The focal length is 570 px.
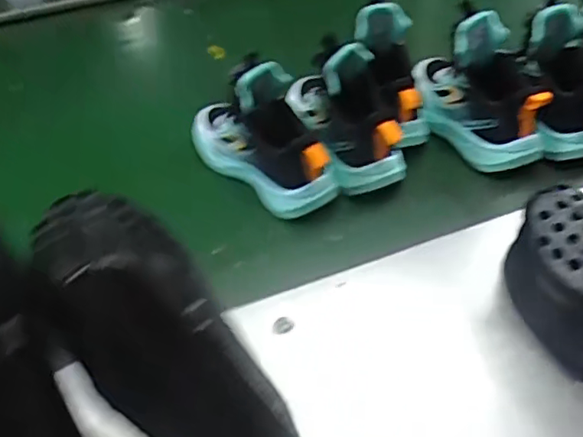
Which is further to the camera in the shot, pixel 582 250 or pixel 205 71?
pixel 205 71

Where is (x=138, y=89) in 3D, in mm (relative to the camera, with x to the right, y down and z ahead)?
(-283, -239, 1044)

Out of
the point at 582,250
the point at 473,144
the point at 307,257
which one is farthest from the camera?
the point at 473,144

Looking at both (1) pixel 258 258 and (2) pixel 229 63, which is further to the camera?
(2) pixel 229 63

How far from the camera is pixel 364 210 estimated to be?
578 millimetres

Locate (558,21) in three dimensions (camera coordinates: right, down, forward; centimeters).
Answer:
(28.1, -20.7, 59.4)

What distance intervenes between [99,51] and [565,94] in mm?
737

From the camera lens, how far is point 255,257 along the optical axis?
55.6 cm

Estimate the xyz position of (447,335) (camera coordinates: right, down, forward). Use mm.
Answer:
(127, 96, 462)

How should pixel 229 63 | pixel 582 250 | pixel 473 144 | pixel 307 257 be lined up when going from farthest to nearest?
pixel 229 63 → pixel 473 144 → pixel 307 257 → pixel 582 250

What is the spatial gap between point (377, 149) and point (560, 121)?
0.21m

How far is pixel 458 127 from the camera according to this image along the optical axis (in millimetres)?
624

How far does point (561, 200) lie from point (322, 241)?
0.717ft

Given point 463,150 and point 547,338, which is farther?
point 463,150

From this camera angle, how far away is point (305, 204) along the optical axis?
0.55 meters

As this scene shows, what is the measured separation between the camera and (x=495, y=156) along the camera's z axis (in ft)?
1.94

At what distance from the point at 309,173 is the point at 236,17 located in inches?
17.42

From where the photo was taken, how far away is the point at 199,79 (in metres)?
1.01

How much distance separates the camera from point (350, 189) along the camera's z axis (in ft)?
1.90

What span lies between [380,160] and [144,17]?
1.901 ft

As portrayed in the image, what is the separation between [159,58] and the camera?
3.284ft

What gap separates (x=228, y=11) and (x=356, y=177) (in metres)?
0.43

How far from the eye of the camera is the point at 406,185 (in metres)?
0.59
